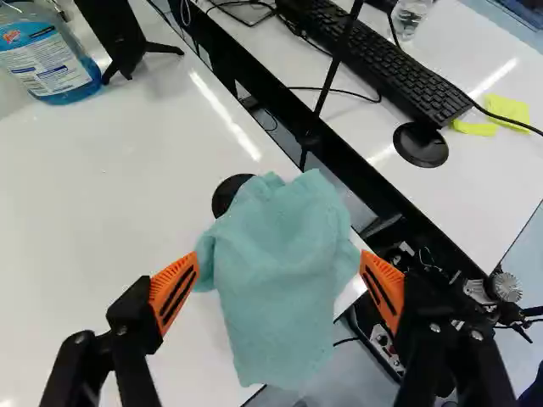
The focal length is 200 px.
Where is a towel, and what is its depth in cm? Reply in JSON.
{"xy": [280, 280], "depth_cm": 16.9}
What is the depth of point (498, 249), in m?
0.27
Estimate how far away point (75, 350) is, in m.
0.09
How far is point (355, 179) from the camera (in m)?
0.34
